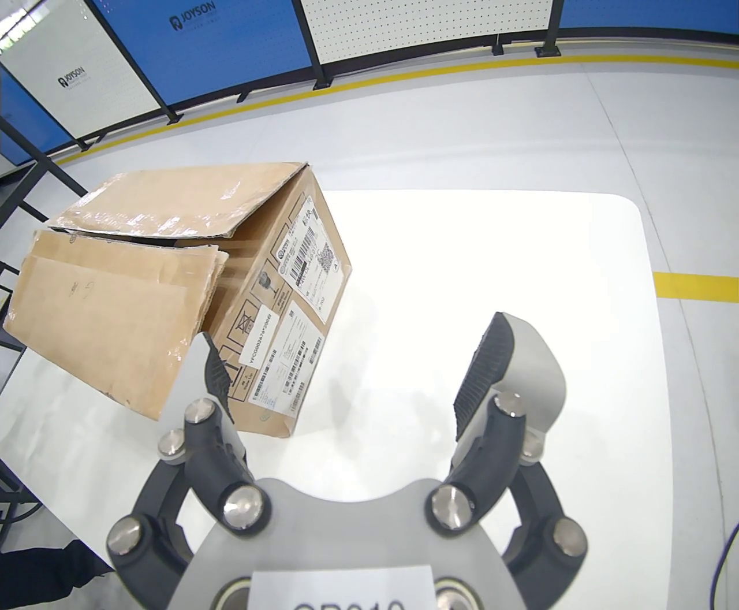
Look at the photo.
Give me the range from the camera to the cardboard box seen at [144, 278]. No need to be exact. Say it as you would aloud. eight inches
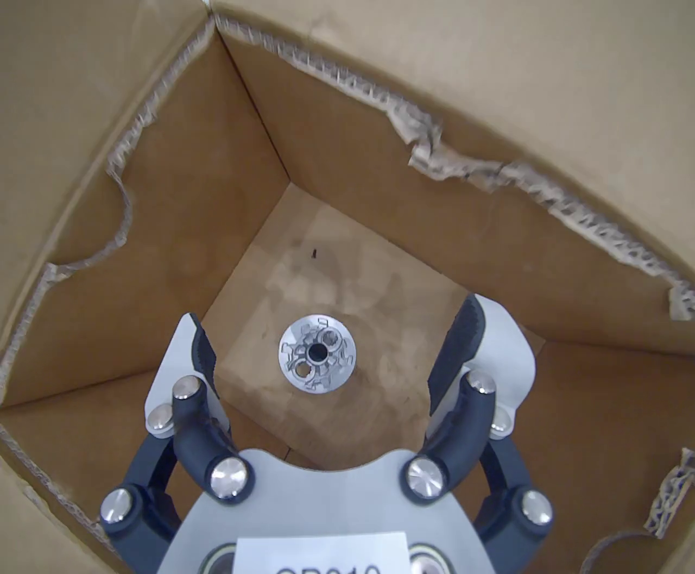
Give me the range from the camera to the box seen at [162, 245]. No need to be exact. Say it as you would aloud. seven inches
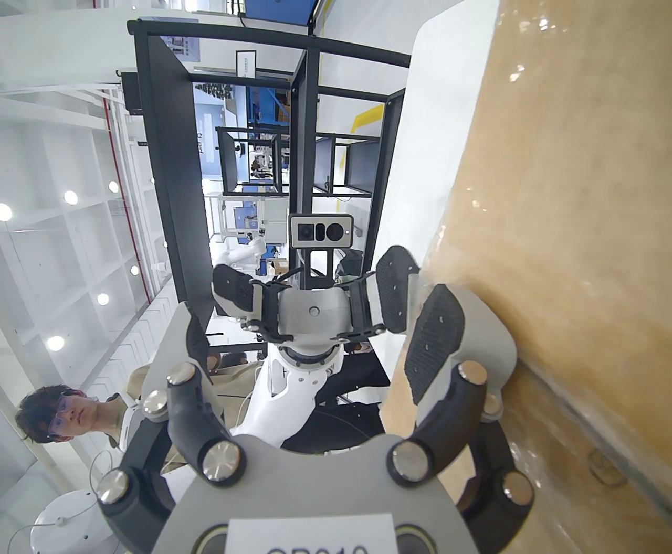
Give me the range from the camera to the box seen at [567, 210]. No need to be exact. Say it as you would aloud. three inches
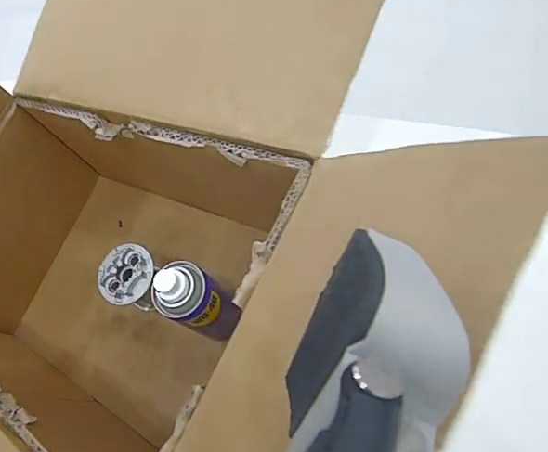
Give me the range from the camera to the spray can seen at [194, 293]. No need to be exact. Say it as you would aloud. twelve inches
